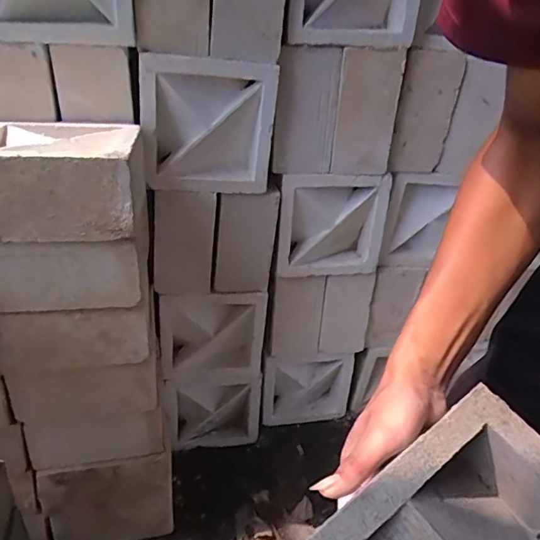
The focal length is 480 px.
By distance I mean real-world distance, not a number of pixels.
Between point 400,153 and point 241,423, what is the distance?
66.6 centimetres

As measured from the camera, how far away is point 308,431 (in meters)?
1.130

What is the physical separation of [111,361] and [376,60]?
0.621 metres

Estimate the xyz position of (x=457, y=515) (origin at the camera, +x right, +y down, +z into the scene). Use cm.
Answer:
(12.6, 16.4, 32.3)

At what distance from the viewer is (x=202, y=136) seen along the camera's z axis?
77.0 cm

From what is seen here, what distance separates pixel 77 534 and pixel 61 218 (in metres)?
0.583

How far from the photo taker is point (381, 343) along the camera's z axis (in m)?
1.084

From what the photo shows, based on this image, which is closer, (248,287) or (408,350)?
(408,350)

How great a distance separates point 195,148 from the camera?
0.765m

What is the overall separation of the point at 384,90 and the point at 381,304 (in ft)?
1.426

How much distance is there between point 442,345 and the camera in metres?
0.400

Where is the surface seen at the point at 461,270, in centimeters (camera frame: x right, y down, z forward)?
(16.4, 0.1, 41.4)

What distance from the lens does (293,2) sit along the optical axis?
719 mm

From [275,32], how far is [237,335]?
0.545 metres

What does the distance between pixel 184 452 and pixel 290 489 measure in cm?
24.3

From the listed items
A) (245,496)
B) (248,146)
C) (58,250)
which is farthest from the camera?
(245,496)

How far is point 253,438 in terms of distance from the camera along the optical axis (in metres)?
1.100

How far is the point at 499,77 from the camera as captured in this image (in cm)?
84.7

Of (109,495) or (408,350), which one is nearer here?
(408,350)

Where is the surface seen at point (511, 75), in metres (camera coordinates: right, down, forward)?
(0.193, -0.155, 0.384)

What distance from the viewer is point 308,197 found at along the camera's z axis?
2.837 feet

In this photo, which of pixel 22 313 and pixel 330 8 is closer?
pixel 22 313

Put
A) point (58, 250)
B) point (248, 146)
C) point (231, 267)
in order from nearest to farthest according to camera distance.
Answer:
point (58, 250) < point (248, 146) < point (231, 267)
